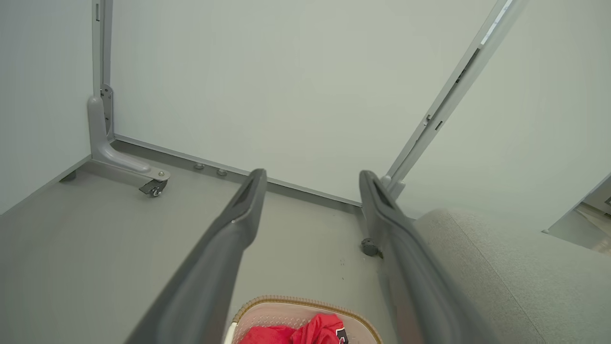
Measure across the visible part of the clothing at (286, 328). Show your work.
Real size ~ 18.3 cm
Edges: (250, 328), (344, 328)
Size in pixels = 344 - 250 = 94 px
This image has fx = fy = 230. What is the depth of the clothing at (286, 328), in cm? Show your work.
Distance from the camera = focal length * real size / size in pixels = 230 * 18.3 / 94 = 44.8 cm
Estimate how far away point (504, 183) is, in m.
0.96
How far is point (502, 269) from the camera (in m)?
0.47
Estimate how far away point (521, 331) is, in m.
0.38
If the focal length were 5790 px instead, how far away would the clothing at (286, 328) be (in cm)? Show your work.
Distance from the camera = focal length * real size / size in pixels = 5790 * 18.3 / 94 = 1127.2 cm
